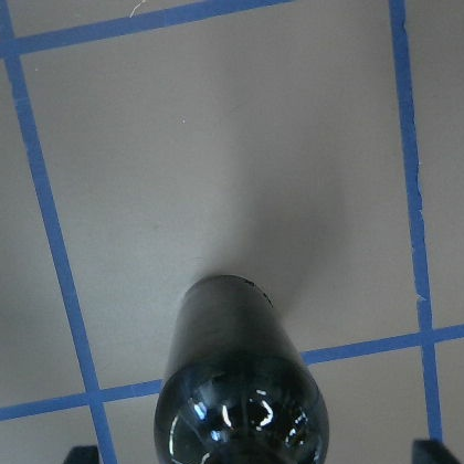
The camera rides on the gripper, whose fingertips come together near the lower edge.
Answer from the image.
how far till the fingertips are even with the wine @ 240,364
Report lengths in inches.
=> approximately 1.8 inches
